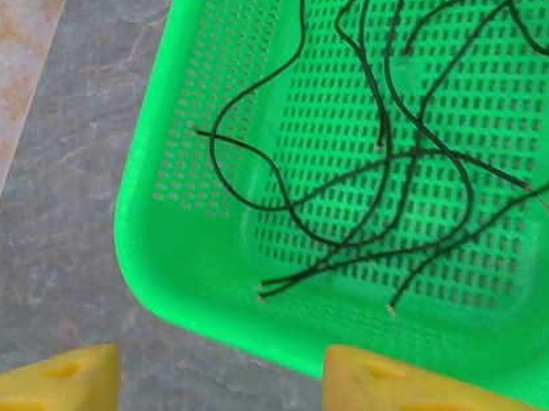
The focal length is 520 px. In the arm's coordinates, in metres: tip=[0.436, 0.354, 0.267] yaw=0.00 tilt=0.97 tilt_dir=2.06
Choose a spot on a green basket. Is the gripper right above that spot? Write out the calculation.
Green basket: pixel (500, 318)
Going straight down, the gripper lands at: (472, 370)
Error right in the picture ≈ 0.019 m
Error up in the picture ≈ 0.026 m
Picture right, in the arm's axes = (cos(yaw), sin(yaw)) = (cos(0.00), sin(0.00)) = (1.000, 0.000)
Picture up, in the arm's axes = (-sin(yaw), cos(yaw)) = (0.000, 1.000)
Move = error right × picture right + error up × picture up = 0.019 × (1.000, 0.000) + 0.026 × (0.000, 1.000) = (0.019, 0.026) m
Goal = tip + move = (0.436, 0.354) + (0.019, 0.026) = (0.455, 0.380) m
Distance to move = √(0.019² + 0.026²) = 0.032 m
Lined up (within 0.02 m)? 0.032 ≥ 0.02, so no
